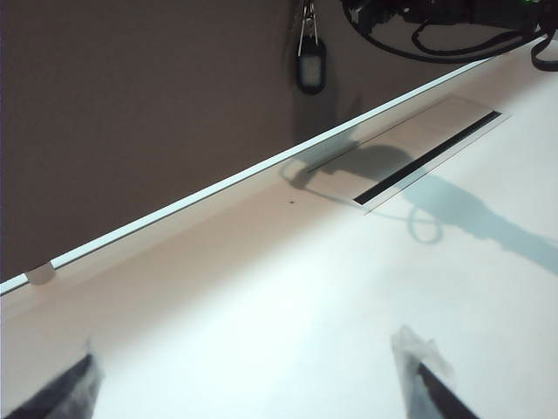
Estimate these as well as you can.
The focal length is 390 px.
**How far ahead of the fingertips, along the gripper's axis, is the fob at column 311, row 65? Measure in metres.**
0.438 metres

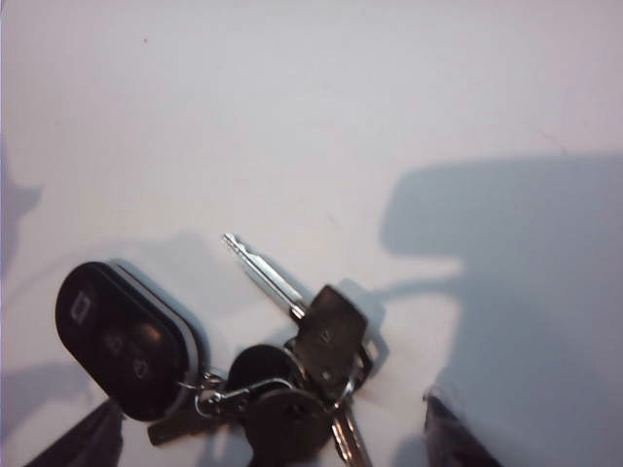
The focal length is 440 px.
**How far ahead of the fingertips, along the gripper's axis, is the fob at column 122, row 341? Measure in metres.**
0.045 metres

